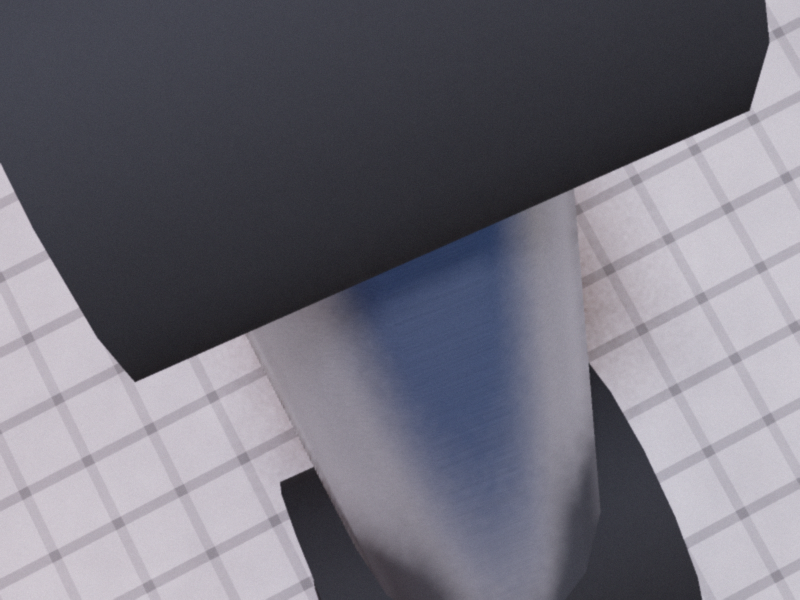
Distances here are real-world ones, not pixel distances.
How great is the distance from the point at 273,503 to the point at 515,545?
244 millimetres

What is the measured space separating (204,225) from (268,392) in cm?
40.3

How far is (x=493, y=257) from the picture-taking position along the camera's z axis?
23.9cm

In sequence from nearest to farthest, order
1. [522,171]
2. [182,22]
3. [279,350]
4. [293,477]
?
1. [182,22]
2. [522,171]
3. [279,350]
4. [293,477]

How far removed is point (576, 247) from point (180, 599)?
339 millimetres

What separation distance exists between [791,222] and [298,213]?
44.0cm

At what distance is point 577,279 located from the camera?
288 millimetres

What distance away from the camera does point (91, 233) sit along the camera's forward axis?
0.595 ft

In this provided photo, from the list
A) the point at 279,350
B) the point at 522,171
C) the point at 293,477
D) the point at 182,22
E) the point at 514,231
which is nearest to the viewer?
the point at 182,22

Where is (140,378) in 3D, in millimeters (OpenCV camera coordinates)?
(-36, 11, 210)

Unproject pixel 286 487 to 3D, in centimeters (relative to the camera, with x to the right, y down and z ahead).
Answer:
(-3.2, 5.3, 43.5)

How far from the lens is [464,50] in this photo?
183 millimetres

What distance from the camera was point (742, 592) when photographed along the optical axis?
1.889ft

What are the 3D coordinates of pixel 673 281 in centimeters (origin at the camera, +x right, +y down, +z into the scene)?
(10.6, -0.7, 59.4)

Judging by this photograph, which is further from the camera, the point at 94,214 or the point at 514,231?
the point at 514,231

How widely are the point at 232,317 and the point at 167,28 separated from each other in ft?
0.146

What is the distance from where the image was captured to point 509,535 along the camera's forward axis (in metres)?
0.342

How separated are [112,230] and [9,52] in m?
0.024

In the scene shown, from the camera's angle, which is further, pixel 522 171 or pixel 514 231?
pixel 514 231

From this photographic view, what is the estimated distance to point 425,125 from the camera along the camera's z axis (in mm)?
188

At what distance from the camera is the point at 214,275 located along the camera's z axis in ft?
0.629

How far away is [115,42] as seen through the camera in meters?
0.174
